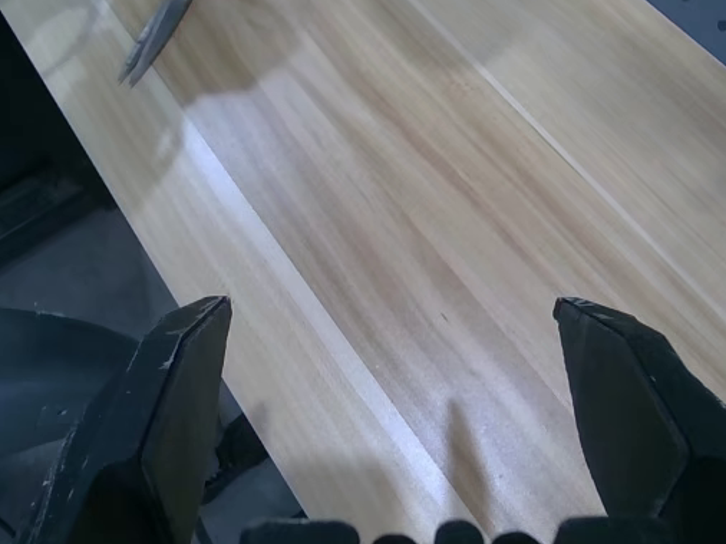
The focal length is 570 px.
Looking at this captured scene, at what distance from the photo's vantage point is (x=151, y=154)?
0.932ft

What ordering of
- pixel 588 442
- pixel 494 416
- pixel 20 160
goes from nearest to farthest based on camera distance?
pixel 588 442
pixel 494 416
pixel 20 160

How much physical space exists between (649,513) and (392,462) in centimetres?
14.8

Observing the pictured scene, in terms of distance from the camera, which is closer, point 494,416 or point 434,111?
point 494,416

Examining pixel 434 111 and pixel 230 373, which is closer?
pixel 230 373

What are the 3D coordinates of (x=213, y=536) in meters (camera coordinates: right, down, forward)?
(-0.200, 0.353, 0.749)

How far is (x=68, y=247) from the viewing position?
92.0cm

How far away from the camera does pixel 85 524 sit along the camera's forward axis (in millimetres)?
69

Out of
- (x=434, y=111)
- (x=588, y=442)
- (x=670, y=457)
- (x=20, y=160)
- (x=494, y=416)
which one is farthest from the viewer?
(x=20, y=160)

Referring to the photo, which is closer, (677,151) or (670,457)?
(670,457)

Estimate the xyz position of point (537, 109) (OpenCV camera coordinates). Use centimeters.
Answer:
(8.7, -8.1, 28.6)

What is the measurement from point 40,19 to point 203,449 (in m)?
0.316

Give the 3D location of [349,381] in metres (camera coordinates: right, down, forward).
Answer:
(-0.006, 0.046, 0.240)

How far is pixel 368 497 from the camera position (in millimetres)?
222

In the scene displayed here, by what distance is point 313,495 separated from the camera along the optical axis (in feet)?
0.730

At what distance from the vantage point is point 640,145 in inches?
10.86

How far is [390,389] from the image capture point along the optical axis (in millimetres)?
238

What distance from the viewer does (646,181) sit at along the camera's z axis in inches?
10.58

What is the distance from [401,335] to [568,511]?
0.310 feet

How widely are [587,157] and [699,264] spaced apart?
0.228ft

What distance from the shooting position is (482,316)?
248 mm

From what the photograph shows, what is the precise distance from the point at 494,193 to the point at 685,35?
0.137 metres

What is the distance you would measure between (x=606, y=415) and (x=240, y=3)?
301 mm
